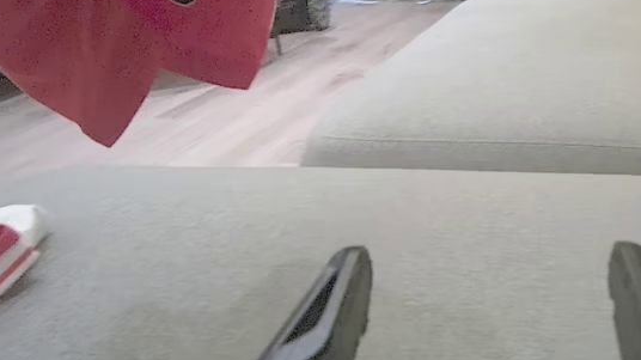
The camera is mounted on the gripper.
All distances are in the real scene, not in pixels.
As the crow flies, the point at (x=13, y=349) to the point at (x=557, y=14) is 102.6 centimetres.
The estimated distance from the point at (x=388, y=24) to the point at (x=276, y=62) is 82.5 centimetres.
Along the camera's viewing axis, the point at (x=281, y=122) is 191.3 centimetres out.
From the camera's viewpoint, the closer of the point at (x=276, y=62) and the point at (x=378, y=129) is the point at (x=378, y=129).
